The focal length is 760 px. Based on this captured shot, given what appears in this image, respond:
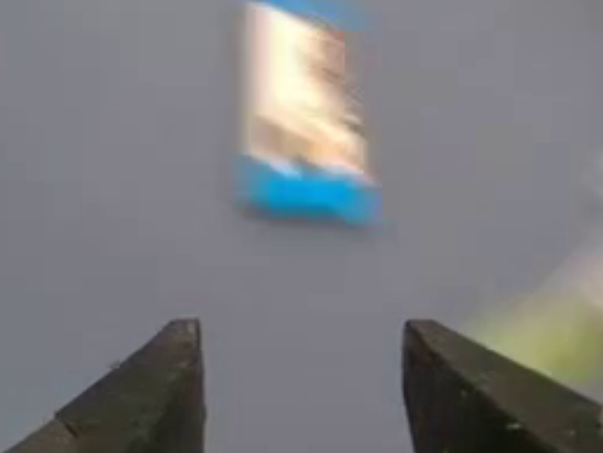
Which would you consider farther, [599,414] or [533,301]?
[533,301]

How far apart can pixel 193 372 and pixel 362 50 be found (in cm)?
19.9

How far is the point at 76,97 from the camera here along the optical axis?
0.237 metres

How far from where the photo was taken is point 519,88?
10.55 inches

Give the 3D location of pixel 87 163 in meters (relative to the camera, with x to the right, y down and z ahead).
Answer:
(-0.064, -0.019, 0.222)

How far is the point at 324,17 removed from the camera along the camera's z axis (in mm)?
268

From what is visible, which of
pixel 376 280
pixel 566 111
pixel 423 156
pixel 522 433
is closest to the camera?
pixel 522 433

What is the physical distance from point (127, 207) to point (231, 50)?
0.247 ft

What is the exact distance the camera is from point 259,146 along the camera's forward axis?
0.760 feet

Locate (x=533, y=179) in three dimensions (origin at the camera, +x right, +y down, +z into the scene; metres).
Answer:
(0.071, -0.015, 0.243)

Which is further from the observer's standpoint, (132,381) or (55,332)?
(55,332)

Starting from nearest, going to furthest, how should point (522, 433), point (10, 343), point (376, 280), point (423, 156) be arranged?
point (522, 433) → point (10, 343) → point (376, 280) → point (423, 156)

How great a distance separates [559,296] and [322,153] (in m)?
0.078

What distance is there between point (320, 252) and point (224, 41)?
0.092 meters

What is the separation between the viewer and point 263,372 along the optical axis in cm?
19.1

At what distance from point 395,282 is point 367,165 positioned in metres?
0.042

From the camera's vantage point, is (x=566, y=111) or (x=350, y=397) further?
(x=566, y=111)

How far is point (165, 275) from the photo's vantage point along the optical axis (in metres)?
0.203

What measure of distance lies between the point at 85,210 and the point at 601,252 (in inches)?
5.90

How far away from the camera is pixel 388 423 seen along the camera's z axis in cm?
18.7

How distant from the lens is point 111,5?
0.266 metres

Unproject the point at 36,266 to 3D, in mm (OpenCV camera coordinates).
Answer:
(-71, 11, 199)

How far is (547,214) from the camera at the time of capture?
0.235m
